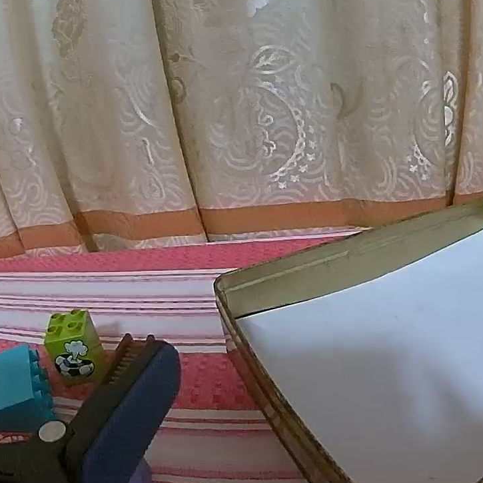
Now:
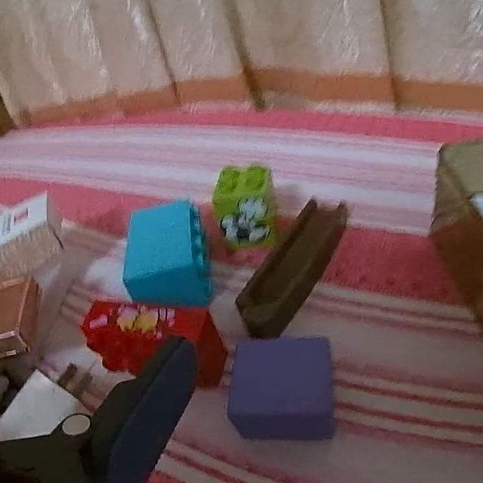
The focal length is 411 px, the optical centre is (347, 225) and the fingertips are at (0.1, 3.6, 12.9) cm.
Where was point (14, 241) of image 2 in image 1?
out of view
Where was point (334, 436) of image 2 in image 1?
out of view
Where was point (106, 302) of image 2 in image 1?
out of view
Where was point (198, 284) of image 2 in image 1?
[43, 415]
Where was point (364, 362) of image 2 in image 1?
[178, 464]
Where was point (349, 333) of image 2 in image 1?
[164, 444]
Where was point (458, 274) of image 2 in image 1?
[247, 385]
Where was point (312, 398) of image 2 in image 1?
out of view
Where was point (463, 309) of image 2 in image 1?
[255, 412]
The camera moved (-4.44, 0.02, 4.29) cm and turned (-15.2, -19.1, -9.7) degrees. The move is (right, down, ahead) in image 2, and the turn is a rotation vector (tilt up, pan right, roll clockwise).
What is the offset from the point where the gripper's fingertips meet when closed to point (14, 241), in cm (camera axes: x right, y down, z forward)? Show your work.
Match in image 1: out of view, so can't triangulate
Depth: about 17.7 cm
Right of the camera: about -19.0 cm
Down from the camera: about 0.9 cm
From the fingertips = (right, down, depth) - fingertips = (-19.0, 0.9, 17.7) - (0.1, 3.6, 12.9) = (-19.1, -2.7, 4.8) cm
Is that point where the fingertips would close? no
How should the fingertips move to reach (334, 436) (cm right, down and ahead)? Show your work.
Match in image 1: out of view, so can't triangulate
Depth: about 14.3 cm
Right of the camera: about -0.5 cm
Down from the camera: about 8.1 cm
From the fingertips = (right, down, depth) - fingertips = (-0.5, 8.1, 14.3) - (0.1, 3.6, 12.9) = (-0.6, 4.5, 1.4) cm
Is that point where the fingertips would close? no
